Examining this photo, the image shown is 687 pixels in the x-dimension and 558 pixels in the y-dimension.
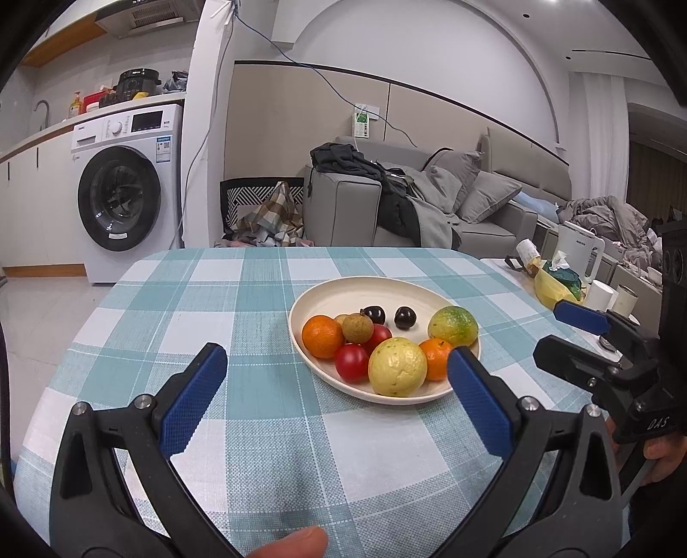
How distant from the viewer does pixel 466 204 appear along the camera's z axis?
137.7cm

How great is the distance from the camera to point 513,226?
1367mm

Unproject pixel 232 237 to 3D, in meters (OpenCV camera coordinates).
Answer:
(-0.625, -0.188, 1.503)

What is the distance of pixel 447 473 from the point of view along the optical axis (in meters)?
0.132

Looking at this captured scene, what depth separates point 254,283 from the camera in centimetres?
34.8

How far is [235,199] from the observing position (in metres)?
1.492

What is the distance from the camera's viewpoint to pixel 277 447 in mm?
148

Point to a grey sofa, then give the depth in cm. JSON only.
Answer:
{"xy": [487, 235], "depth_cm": 123.4}

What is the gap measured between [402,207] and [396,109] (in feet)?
3.219

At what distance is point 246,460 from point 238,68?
1785 millimetres

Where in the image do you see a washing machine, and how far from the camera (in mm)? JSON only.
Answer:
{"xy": [124, 193], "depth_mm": 989}

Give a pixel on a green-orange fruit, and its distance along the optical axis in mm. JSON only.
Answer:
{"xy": [453, 326], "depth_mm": 229}

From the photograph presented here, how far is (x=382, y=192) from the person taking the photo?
103.9cm

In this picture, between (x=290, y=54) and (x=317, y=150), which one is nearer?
(x=317, y=150)

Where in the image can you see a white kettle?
(579, 253)

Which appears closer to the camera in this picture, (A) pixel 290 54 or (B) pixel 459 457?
(B) pixel 459 457

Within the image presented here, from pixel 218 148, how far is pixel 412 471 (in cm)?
145.4

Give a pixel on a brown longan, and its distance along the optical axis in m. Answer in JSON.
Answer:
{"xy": [357, 327], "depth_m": 0.217}

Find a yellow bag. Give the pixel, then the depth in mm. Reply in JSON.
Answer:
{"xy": [553, 292], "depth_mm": 506}

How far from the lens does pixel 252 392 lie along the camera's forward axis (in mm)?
191

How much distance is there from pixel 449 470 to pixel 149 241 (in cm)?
126.6

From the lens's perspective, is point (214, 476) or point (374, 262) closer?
point (214, 476)

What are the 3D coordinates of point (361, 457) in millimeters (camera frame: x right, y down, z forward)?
(17, 130, 148)
